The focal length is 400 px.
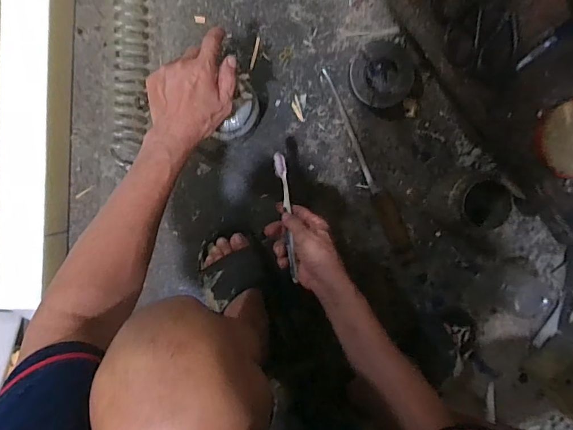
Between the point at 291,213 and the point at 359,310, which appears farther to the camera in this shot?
the point at 291,213

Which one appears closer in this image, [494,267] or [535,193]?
[535,193]

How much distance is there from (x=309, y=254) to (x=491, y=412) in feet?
1.83

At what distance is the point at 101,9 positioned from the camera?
2.224ft

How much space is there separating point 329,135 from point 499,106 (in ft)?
0.90

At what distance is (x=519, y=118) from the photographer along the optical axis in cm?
54.6

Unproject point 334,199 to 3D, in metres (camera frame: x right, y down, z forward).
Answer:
(0.088, -0.027, 0.735)

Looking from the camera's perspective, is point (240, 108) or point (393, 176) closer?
point (240, 108)

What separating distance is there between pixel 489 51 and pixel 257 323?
50.1cm

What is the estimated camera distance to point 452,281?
75.2cm

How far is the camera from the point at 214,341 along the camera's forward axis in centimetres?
25.7

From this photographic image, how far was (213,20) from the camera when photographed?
2.269 ft

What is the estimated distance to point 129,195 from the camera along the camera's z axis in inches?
15.85

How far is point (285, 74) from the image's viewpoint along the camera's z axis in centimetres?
70.7

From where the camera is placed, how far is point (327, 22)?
0.70 m

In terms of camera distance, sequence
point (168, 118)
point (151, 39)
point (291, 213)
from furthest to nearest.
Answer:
point (151, 39) → point (291, 213) → point (168, 118)

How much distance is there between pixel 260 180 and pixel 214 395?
0.52 meters

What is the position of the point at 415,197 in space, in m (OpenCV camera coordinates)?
(0.235, -0.032, 0.734)

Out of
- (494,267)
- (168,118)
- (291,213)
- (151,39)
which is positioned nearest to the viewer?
(168,118)

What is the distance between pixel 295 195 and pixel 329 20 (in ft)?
1.02

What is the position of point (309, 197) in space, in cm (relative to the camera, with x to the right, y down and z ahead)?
(4.2, -3.2, 73.3)

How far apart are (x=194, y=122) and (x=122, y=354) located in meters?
0.29

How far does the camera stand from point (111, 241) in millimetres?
374
